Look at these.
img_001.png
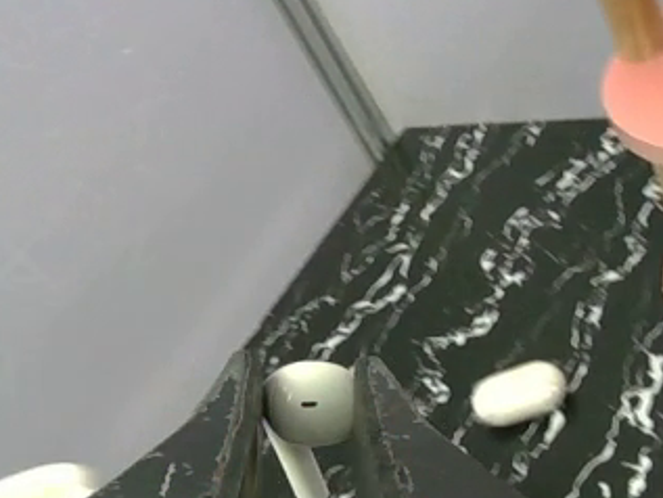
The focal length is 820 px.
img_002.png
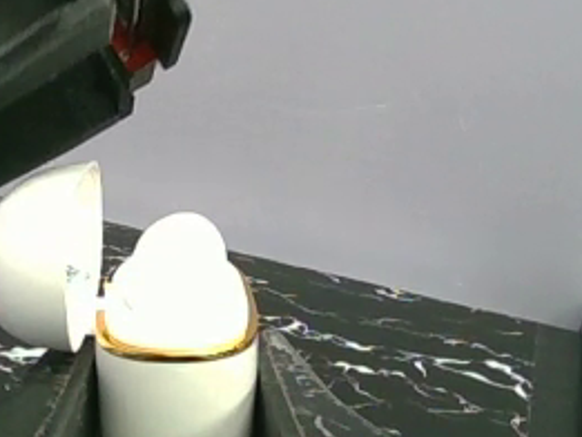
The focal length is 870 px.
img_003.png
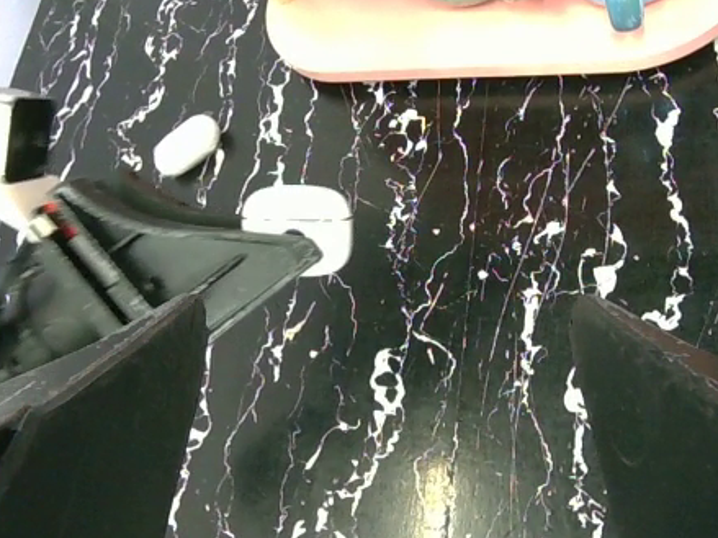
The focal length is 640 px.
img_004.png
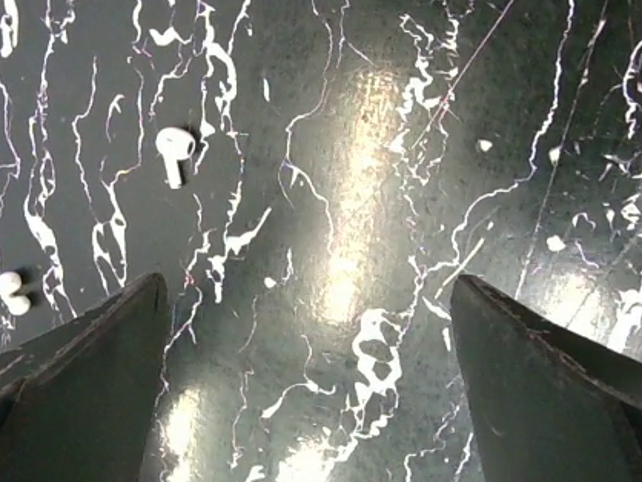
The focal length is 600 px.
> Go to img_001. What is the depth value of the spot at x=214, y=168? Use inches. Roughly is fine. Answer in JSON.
{"answer_in": 33}
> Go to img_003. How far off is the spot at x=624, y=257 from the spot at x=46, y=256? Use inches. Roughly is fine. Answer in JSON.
{"answer_in": 13}
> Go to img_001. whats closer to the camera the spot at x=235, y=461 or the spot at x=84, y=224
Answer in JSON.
{"answer": "spot at x=235, y=461"}
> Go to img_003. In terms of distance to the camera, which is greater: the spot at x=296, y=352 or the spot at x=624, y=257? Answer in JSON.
{"answer": "spot at x=296, y=352"}
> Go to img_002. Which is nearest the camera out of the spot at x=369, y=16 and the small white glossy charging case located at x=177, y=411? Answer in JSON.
{"answer": "small white glossy charging case located at x=177, y=411"}
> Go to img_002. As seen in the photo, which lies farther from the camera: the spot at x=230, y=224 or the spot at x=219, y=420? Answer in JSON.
{"answer": "spot at x=230, y=224"}
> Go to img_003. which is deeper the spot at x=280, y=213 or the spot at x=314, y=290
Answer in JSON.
{"answer": "spot at x=314, y=290"}
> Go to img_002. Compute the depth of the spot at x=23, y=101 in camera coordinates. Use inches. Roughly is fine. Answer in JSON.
{"answer_in": 9}
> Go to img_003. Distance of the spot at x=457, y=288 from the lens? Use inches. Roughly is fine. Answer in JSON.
{"answer_in": 17}
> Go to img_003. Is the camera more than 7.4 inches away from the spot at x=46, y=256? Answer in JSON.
{"answer": true}
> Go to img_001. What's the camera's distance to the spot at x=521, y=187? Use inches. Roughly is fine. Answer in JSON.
{"answer_in": 31}
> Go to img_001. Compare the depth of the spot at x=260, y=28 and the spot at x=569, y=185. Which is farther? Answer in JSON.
{"answer": "spot at x=260, y=28"}
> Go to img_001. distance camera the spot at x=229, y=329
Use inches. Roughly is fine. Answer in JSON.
{"answer_in": 33}
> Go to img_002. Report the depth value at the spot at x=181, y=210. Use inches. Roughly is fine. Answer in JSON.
{"answer_in": 36}
